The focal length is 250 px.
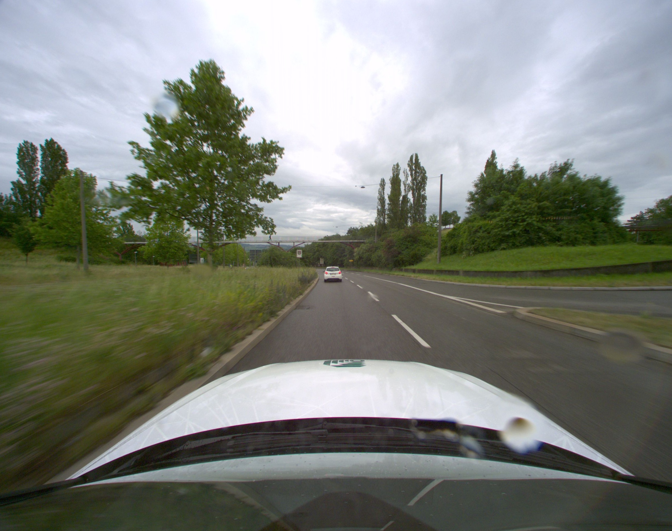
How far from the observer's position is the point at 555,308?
7216 mm

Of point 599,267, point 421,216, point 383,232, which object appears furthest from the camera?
point 383,232

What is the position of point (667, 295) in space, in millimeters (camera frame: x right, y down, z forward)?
(12489, 1176, 9601)

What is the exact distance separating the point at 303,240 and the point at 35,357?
65620 mm

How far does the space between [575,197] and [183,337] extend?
2977cm

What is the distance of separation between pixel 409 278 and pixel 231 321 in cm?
2409

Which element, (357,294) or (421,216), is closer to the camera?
(357,294)

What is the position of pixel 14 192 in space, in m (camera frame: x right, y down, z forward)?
(-65.85, -14.19, 50.79)

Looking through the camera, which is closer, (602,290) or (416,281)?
(602,290)

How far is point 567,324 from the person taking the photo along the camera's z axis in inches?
219

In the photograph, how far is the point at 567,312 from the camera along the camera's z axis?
22.1 feet

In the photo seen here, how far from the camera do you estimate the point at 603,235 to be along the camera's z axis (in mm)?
21445

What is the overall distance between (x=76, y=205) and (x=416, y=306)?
37008 mm

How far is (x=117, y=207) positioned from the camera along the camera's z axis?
9.39 m

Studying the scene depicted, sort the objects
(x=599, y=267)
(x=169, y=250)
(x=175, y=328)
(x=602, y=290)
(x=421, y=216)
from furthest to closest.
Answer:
1. (x=421, y=216)
2. (x=169, y=250)
3. (x=599, y=267)
4. (x=602, y=290)
5. (x=175, y=328)

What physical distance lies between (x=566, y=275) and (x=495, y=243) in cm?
961

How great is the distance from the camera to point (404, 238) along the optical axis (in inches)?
1572

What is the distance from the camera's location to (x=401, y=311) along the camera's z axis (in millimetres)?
8299

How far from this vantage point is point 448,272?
23.5 m

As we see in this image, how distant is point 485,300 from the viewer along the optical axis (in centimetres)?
1029

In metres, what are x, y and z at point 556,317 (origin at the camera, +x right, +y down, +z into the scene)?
(5.31, 1.30, 6.19)

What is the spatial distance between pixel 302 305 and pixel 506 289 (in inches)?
449

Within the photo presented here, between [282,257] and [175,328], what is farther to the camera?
[282,257]
